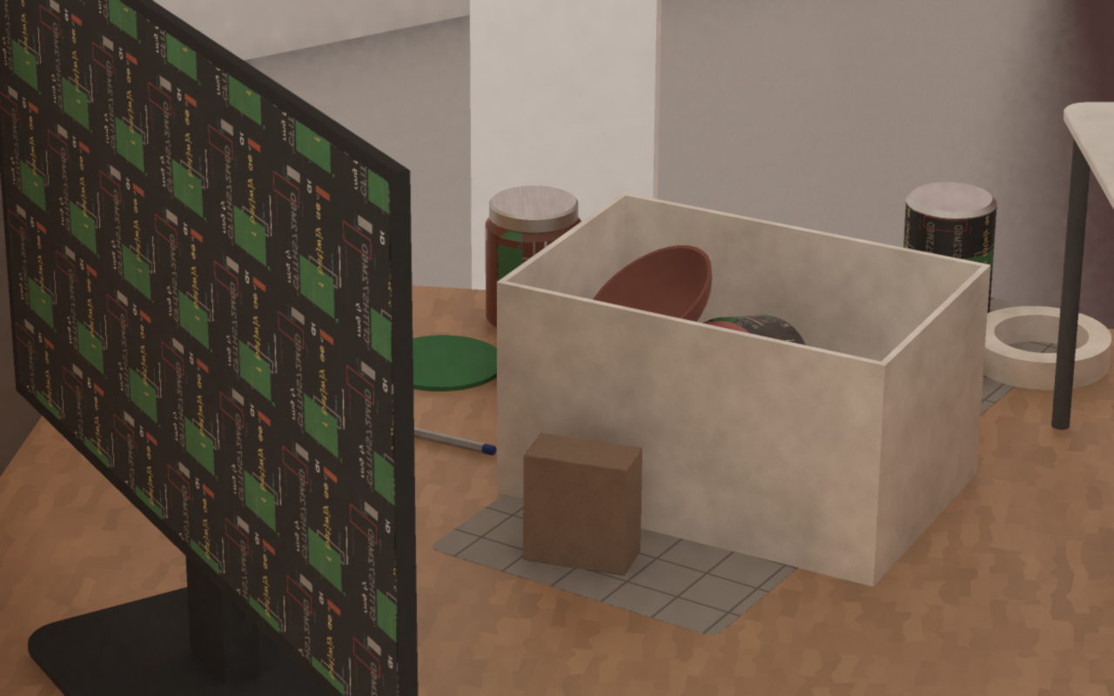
Can I get the width of the box near x=582, y=504?

About 0.08 m.

